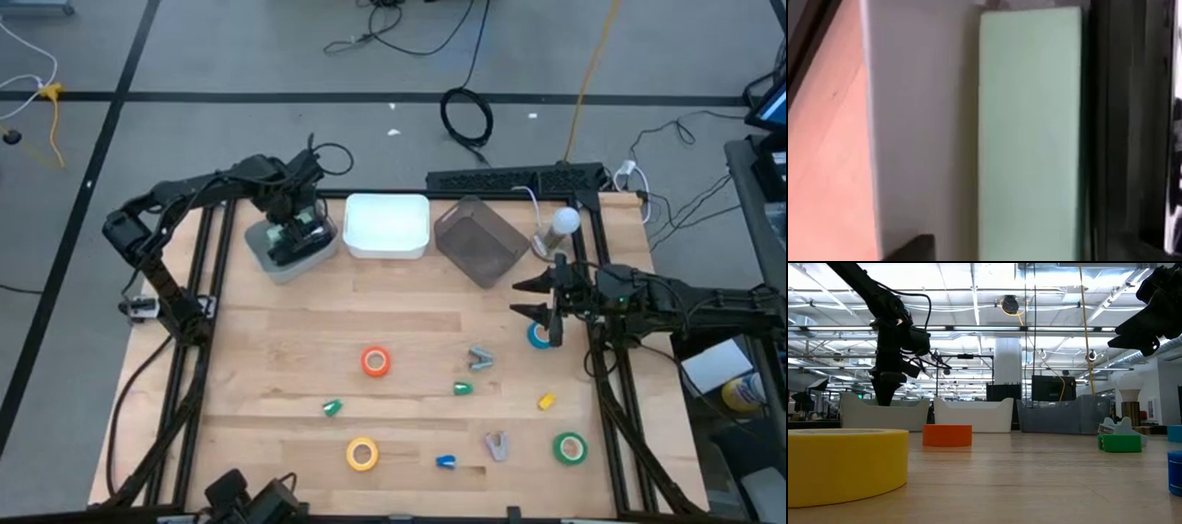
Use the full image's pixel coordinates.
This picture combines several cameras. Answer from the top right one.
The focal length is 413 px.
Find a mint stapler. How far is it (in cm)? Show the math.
Pixel: (1029, 185)
Edge pixels: (978, 201), (1083, 201)
Size in pixels = 1083 − 978 = 105 px
Actual size ≈ 2.8 cm
Depth = focal length × actual size / size in pixels = 413 × 2.8 / 105 = 11.0 cm
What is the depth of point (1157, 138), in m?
0.112
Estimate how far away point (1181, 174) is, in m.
0.113
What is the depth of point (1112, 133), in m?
0.105
